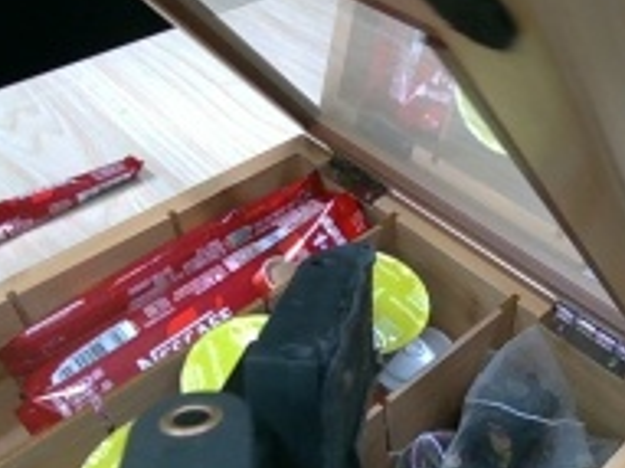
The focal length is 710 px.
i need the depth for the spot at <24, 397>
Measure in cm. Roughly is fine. Roughly 28 centimeters.
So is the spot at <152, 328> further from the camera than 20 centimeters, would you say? Yes.
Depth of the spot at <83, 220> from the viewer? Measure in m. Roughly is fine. Roughly 0.45 meters.
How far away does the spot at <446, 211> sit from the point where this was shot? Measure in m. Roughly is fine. Roughly 0.30 meters.
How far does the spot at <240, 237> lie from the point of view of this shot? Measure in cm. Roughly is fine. Roughly 32 centimeters.
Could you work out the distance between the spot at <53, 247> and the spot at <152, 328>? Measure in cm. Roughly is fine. Roughly 18 centimeters.
